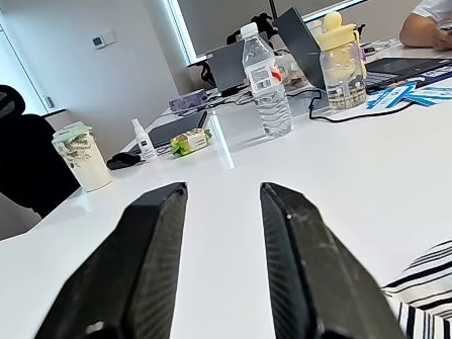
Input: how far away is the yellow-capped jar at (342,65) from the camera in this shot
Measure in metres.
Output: Close to 0.61m.
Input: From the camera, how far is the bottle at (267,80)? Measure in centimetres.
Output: 58cm, roughly.
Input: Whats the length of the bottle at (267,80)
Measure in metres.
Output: close to 0.22m
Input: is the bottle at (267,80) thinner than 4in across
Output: Yes.
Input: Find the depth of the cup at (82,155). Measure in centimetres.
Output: It's about 67cm away.
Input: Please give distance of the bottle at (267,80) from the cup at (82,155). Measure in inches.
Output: Around 17in, point to point.
